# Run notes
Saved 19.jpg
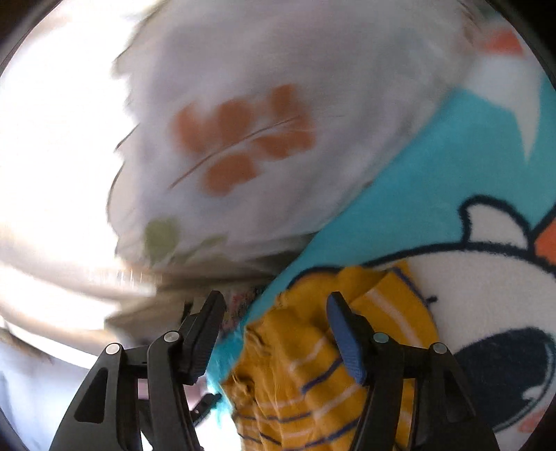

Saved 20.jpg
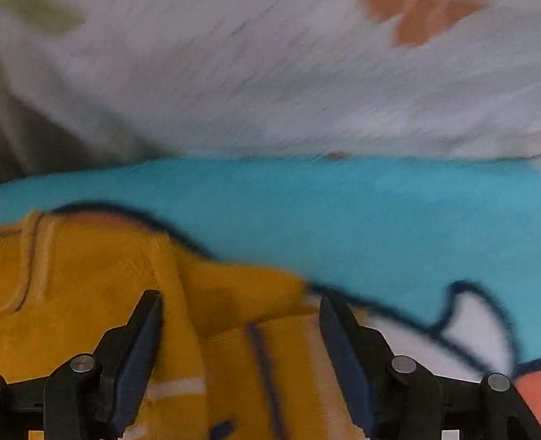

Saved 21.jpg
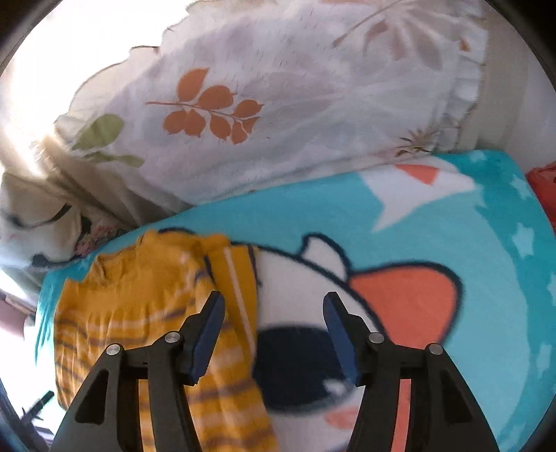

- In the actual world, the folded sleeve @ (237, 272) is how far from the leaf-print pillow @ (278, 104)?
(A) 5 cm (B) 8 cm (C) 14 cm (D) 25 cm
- C
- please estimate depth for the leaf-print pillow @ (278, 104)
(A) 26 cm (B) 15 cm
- B
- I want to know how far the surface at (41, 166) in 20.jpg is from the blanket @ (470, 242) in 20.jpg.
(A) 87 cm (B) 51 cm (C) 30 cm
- C
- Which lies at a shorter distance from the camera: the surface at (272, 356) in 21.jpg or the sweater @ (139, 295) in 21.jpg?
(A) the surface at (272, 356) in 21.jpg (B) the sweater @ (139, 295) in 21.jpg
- A
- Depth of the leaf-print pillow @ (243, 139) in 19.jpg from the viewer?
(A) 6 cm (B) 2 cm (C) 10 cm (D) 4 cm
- C
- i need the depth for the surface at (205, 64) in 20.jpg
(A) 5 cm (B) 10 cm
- B
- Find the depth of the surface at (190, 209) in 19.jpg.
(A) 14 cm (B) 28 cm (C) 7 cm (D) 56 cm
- A
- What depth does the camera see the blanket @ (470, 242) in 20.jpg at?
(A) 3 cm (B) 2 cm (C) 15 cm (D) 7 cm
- C
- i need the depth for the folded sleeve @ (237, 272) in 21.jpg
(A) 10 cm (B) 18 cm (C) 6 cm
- B
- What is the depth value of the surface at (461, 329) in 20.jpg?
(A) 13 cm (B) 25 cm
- A
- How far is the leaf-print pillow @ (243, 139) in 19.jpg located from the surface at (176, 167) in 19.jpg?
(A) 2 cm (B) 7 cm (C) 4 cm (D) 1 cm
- C
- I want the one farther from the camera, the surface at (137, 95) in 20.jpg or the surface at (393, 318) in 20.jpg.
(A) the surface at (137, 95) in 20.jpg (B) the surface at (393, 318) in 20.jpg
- B
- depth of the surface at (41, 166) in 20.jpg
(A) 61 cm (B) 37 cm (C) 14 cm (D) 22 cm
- D
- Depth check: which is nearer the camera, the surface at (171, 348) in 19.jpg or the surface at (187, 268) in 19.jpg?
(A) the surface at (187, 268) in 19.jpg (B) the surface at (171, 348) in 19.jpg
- B
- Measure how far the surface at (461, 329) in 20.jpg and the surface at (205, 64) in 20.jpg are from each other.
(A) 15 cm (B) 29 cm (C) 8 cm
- A
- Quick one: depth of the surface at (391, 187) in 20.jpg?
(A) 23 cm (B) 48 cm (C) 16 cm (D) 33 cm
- C
